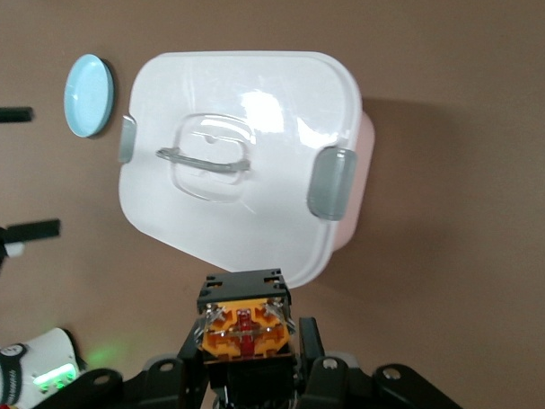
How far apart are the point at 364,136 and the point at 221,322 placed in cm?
30.6

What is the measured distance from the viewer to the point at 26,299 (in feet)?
3.322

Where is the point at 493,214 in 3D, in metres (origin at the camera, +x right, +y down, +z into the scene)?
(0.243, 0.011, 0.375)

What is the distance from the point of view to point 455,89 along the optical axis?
0.396 m

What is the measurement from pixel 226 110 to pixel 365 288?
285mm

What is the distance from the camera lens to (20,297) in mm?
1035

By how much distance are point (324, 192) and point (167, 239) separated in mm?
222

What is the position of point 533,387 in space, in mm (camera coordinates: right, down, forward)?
(274, 192, 354)

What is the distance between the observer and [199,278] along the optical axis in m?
0.619

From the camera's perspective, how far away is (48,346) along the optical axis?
2.670ft

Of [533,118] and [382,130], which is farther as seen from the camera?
[382,130]

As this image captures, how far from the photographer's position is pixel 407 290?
16.73 inches

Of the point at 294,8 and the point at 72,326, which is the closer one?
the point at 294,8

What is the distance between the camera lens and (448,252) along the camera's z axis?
1.311 feet

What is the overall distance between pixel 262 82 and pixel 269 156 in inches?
3.09

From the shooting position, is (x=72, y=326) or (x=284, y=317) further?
(x=72, y=326)

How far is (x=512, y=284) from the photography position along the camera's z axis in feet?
1.197

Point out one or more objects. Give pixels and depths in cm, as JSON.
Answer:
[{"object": "orange switch", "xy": [246, 326], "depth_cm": 12.7}]
